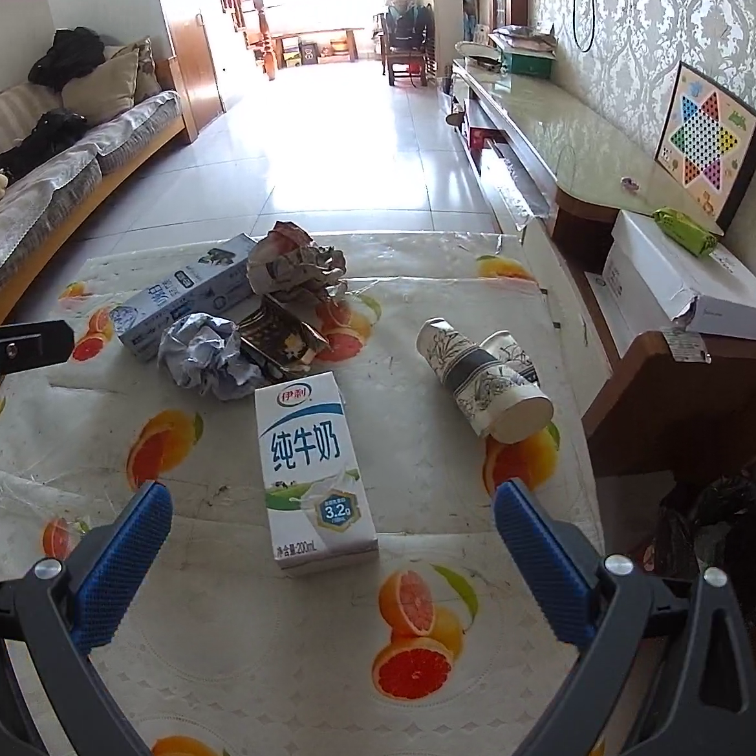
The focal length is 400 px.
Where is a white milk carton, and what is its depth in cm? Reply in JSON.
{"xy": [314, 476], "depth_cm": 20.2}
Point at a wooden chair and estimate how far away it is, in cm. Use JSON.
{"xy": [410, 45], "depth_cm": 224.8}
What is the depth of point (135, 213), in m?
1.499
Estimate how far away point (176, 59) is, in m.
1.675
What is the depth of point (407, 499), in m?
0.226
